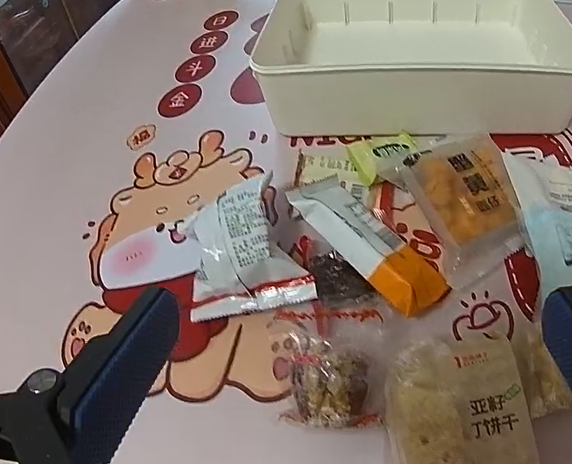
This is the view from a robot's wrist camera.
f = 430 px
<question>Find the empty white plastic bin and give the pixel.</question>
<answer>(421, 92)</answer>
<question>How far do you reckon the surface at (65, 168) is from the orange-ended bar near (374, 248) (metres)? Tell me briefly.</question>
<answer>Looks like 0.372 meters.</answer>
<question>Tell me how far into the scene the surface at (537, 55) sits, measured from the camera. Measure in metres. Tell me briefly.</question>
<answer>Around 0.414 meters.</answer>
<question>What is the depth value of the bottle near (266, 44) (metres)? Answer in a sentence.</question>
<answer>I don't see the bottle anywhere in the frame.</answer>
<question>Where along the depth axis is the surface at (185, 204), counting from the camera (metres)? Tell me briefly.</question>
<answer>Somewhere near 0.390 meters.</answer>
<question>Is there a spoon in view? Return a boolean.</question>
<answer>false</answer>
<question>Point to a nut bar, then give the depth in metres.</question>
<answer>(330, 378), 0.243 meters</answer>
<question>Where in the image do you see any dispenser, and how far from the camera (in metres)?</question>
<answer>I can't spot any dispenser.</answer>
